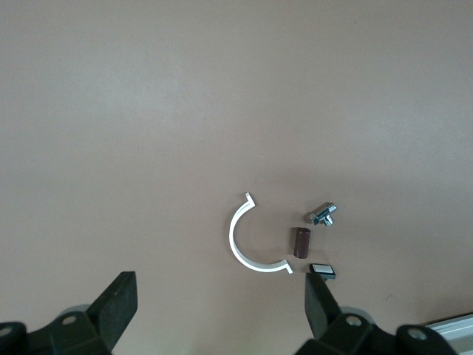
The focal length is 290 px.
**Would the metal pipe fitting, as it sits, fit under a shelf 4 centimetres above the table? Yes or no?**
Yes

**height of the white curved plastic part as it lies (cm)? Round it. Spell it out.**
Two centimetres

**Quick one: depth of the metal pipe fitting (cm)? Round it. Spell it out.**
Sixty centimetres

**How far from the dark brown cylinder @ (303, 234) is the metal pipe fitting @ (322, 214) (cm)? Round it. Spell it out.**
Six centimetres

